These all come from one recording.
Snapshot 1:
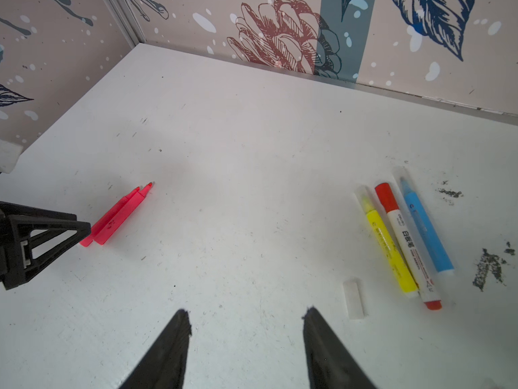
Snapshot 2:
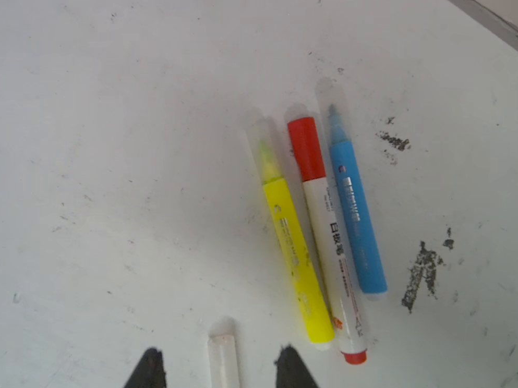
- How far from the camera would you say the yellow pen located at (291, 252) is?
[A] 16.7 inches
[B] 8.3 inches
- B
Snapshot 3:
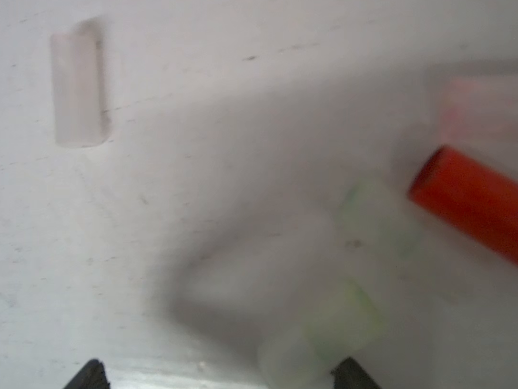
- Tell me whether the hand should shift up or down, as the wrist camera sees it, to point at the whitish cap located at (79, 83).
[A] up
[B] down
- A
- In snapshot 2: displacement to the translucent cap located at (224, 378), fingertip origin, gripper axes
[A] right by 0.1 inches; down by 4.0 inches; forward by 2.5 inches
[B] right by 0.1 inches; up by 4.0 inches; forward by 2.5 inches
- A
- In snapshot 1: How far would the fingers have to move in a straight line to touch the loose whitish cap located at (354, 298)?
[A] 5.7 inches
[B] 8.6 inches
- B
